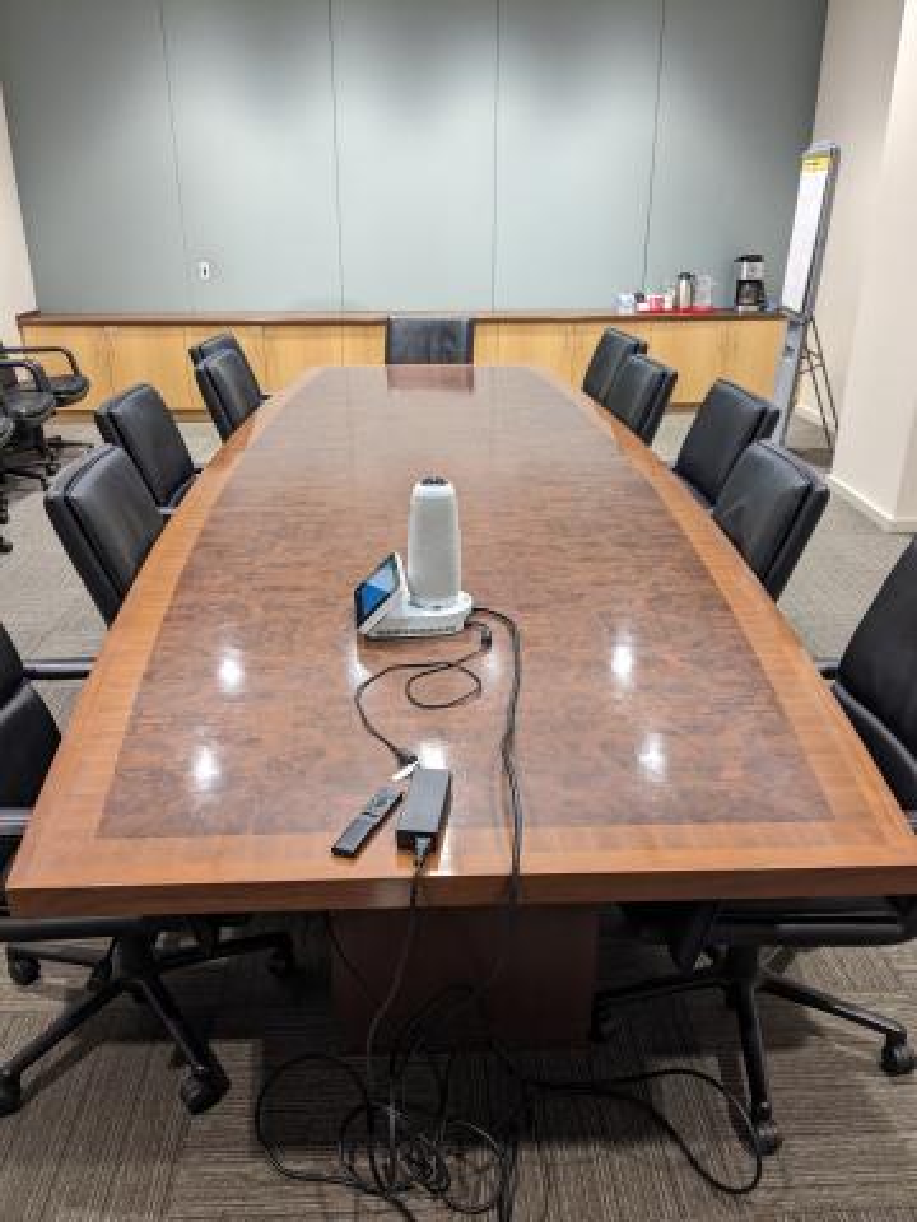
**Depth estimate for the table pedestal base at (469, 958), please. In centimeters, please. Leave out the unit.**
233.1

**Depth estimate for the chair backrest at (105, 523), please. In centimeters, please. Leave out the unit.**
263.3

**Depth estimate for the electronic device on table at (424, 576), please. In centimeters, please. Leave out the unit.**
233.8

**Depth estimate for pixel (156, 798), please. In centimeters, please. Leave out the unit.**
186.7

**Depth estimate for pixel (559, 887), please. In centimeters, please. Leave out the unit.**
175.1

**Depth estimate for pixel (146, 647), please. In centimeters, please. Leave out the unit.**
227.0

